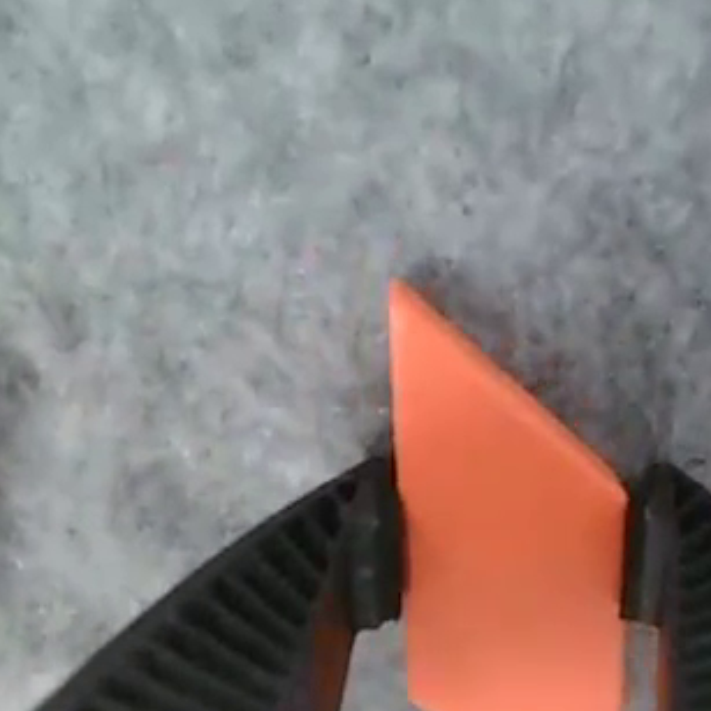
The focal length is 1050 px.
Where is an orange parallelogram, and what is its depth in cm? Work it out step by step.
Pixel: (508, 554)
Endpoints: (406, 566), (623, 555)
Apparent span = sqrt((623 - 406)^2 + (566 - 555)^2) = 217 px
Physical span: about 2.4 cm
Distance = focal length * physical span / apparent span = 1050 * 2.4 / 217 = 11.6 cm
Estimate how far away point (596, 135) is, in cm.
11.3
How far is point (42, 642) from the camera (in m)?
0.129
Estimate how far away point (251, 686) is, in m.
0.090
